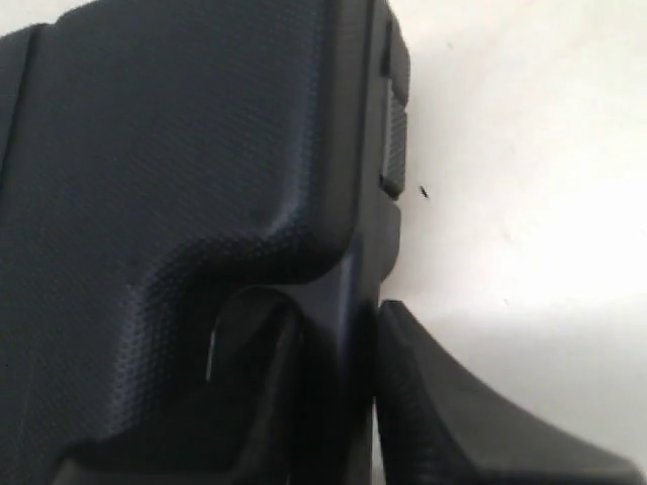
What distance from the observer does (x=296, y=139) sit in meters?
0.094

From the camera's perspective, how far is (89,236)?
0.108 m

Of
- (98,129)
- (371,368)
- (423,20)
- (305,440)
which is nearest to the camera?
(305,440)

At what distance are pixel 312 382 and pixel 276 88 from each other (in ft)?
0.183

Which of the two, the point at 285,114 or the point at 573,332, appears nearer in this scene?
the point at 285,114

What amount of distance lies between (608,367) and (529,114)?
0.080 metres

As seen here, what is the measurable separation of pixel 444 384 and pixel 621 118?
0.388 feet

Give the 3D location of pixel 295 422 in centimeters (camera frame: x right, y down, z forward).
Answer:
(-0.4, 2.7, 6.6)

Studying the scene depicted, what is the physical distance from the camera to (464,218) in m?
0.166

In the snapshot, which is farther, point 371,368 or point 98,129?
point 98,129

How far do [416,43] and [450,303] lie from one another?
95 mm

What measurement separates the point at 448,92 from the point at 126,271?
4.94 inches

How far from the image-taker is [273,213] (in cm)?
9.2

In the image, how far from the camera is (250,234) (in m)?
0.093

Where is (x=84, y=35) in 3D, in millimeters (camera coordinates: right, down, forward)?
(-57, -45, 122)

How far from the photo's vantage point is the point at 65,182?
0.115 meters

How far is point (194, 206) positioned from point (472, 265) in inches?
3.88

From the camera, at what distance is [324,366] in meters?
0.089

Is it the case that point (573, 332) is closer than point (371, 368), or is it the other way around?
point (371, 368)

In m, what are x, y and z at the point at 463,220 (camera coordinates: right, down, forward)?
(0.047, -0.001, 0.166)

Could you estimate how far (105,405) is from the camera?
0.309ft

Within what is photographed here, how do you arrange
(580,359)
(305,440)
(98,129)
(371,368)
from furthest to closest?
(580,359)
(98,129)
(371,368)
(305,440)

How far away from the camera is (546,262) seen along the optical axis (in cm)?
15.3
